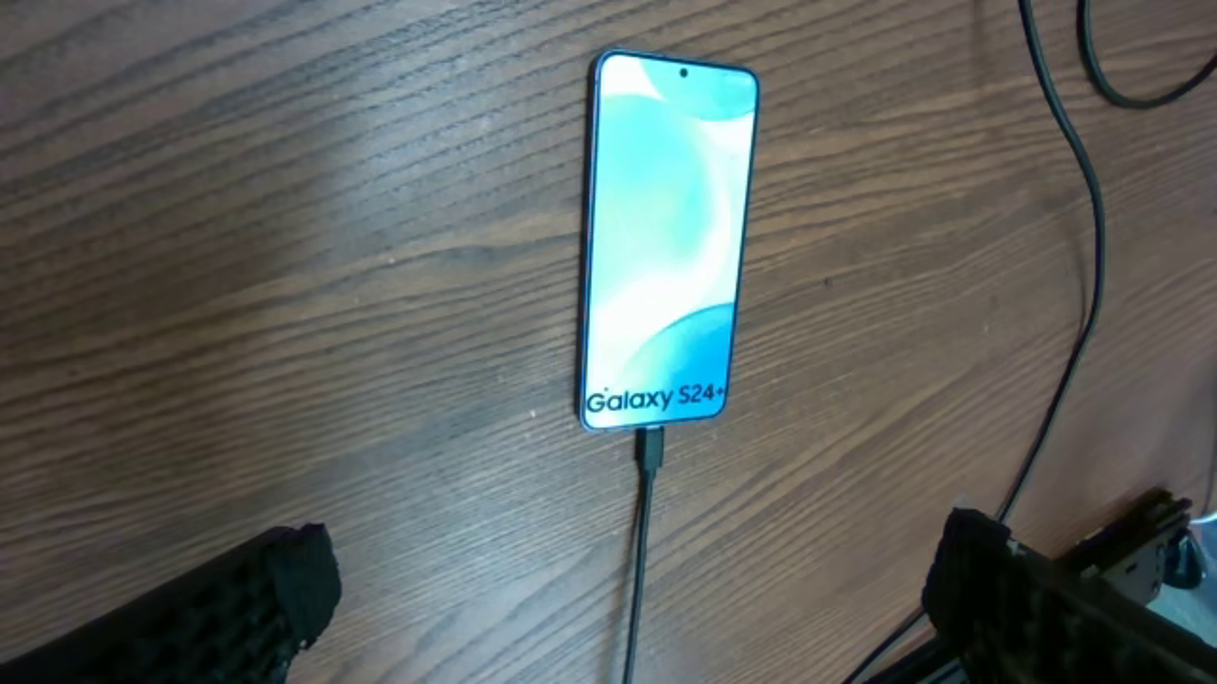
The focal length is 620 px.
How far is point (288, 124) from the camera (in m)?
0.21
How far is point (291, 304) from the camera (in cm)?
22.1
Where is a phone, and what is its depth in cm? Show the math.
Pixel: (674, 105)
Opposite edges: (658, 424), (676, 58)
Span in the image = √((676 − 658)² + (424 − 58)²) = 366 px
Actual span ≈ 15.7 cm
Depth = focal length × actual span / span in the image = 620 × 15.7 / 366 = 26.6 cm
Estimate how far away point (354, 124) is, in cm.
21.4
